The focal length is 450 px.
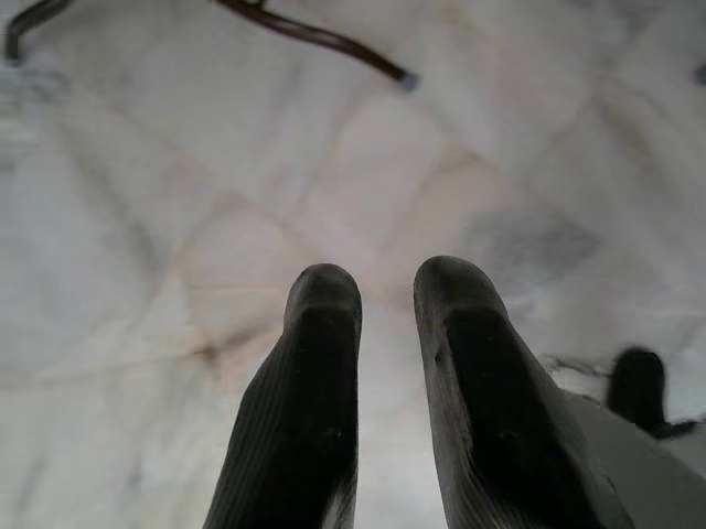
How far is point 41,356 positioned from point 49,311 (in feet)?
0.252

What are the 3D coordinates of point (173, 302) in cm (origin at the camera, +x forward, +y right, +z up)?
(70.5, -28.7, -6.2)

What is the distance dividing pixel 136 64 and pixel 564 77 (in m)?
0.732

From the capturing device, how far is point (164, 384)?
0.691 metres

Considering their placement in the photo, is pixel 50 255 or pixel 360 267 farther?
pixel 50 255

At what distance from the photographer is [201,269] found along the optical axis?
703 millimetres

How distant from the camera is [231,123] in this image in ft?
2.484

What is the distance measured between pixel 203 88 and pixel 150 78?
0.330 feet

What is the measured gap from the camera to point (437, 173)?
66.1cm

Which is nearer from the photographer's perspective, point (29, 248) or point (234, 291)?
point (234, 291)

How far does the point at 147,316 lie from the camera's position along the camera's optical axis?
2.346 ft

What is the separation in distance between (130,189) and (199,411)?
393 mm

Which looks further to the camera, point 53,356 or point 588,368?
point 53,356

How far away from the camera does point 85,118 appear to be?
790 mm

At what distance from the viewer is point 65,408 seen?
733 mm

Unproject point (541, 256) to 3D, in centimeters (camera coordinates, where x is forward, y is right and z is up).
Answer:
(64.1, 26.4, 0.9)

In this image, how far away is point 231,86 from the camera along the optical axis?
77.0cm

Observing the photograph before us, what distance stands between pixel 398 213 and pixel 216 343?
0.335 meters

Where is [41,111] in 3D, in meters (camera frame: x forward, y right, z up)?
(0.795, -0.560, 0.268)

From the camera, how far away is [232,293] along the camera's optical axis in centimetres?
68.3

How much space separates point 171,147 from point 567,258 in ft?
2.168
